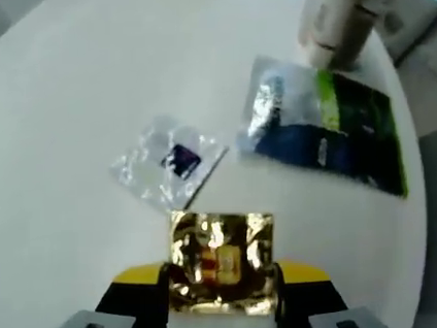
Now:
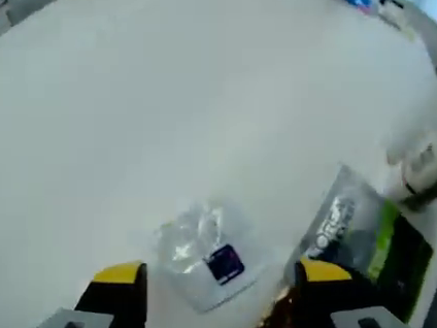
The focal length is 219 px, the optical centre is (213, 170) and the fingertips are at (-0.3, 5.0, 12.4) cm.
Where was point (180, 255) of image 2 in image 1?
[139, 168]
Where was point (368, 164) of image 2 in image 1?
[285, 52]
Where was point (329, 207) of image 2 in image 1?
[257, 87]
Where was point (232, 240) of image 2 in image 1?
[180, 141]
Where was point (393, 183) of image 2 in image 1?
[312, 54]
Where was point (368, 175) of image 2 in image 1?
[287, 58]
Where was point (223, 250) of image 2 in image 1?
[174, 150]
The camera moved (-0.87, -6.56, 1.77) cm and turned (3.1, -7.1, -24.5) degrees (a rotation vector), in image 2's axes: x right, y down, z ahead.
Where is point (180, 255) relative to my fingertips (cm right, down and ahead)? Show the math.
Match in image 1: (139, 168)
Lens distortion: small
Without the rotation = (139, 168) rotated by (-3.1, 7.1, 24.5) degrees = (172, 156)
Disparity in y = 156 − 255 = -99 px
Pixels from centre = 156 − 170 = -14 px
Depth = (focal length × move down − pixels from centre × move ahead) / disparity = (219 × (-6.56) − (-14) × 1.77) / (-99) = (-1436.64 − (-24.78)) / (-99) = -1411.86 / (-99) = 14.3 cm
Right of the camera ≈ -2.3 cm
Down from the camera ≈ 5.9 cm
Offset = (right, down, depth) − fingertips = (-2.3, 5.9, 14.3) − (-0.3, 5.0, 12.4) = (-2.0, 0.9, 1.9) cm
Between the fingers? no
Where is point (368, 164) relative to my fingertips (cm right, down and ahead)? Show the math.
Match in image 1: (285, 52)
Lens distortion: too large to triangulate
Depth ≈ 17.9 cm
Right of the camera ≈ 15.5 cm
Down from the camera ≈ -0.6 cm
Offset = (right, down, depth) − fingertips = (15.5, -0.6, 17.9) − (-0.3, 5.0, 12.4) = (15.8, -5.6, 5.5) cm
Between the fingers? no
